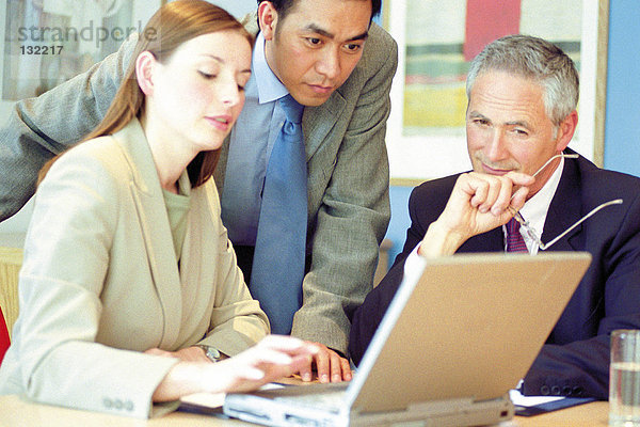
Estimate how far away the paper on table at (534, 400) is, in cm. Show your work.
Opposite edges: (509, 391), (564, 399)
Actual span ≈ 7.3 cm
Span in pixels = √((564 − 509)² + (399 − 391)²) = 56 px
Focal length ≈ 1540 px
Distance from the camera = focal length × actual span / span in pixels = 1540 × 7.3 / 56 = 200.8 cm
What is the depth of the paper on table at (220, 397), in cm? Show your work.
Opposite edges: (180, 403), (282, 387)
Actual span ≈ 13.1 cm
Span in pixels = √((282 − 180)² + (403 − 387)²) = 103 px
Distance from the camera = focal length × actual span / span in pixels = 1540 × 13.1 / 103 = 195.9 cm
